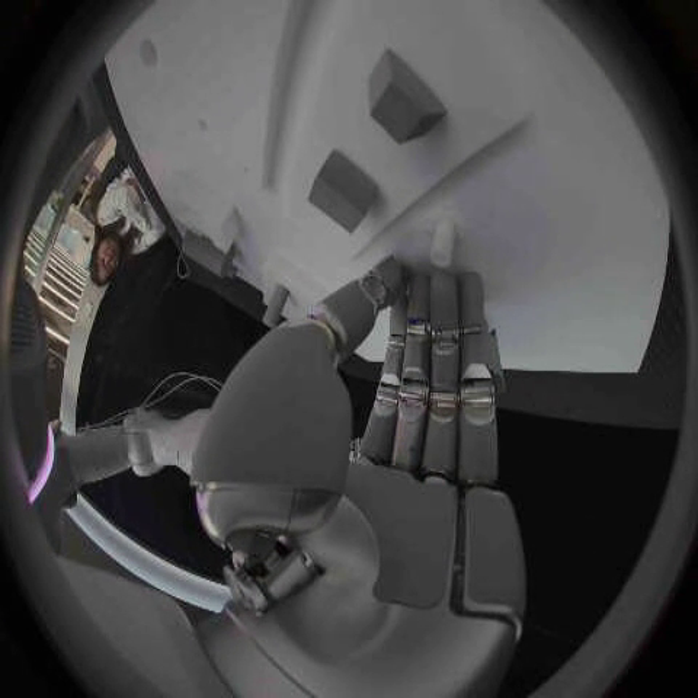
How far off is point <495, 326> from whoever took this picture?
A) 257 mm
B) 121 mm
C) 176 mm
B
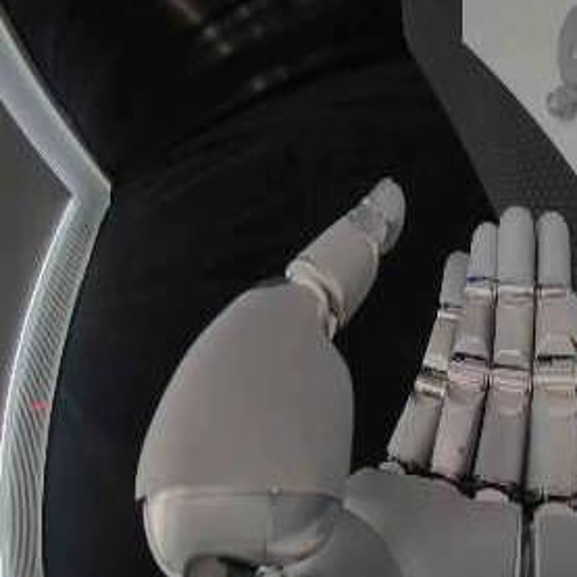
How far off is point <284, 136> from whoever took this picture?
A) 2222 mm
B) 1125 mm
B
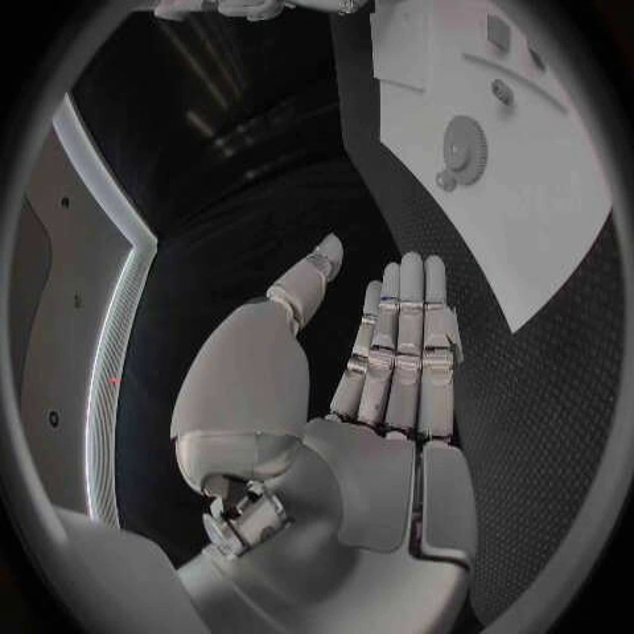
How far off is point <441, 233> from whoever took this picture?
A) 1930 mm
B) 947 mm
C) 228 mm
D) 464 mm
C
